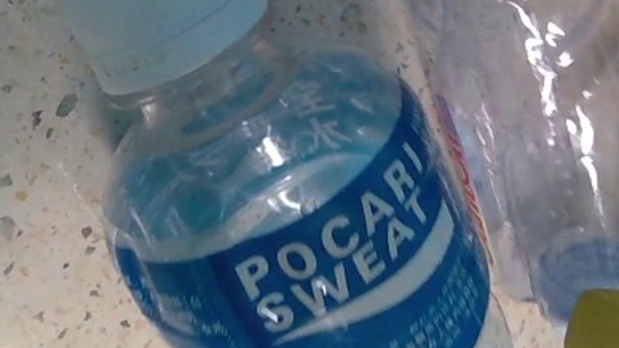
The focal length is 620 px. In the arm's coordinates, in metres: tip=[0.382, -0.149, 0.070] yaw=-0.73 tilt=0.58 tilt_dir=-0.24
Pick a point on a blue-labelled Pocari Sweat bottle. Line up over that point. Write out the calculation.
Blue-labelled Pocari Sweat bottle: at (299, 251)
Spot straight below the gripper: (257, 318)
Error right in the picture ≈ 0.005 m
Error up in the picture ≈ 0.011 m
Picture right, in the arm's axes = (cos(yaw), sin(yaw)) = (cos(-0.73), sin(-0.73)) = (0.745, -0.667)
Picture up, in the arm's axes = (-sin(yaw), cos(yaw)) = (0.667, 0.745)
Move = error right × picture right + error up × picture up = 0.005 × (0.745, -0.667) + 0.011 × (0.667, 0.745) = (0.011, 0.005) m
Target = tip + move = (0.382, -0.149) + (0.011, 0.005) = (0.393, -0.144) m
Distance to move = √(0.011² + 0.005²) = 0.012 m
Lined up to begin with (within 0.02 m)? 0.012 < 0.02, so yes
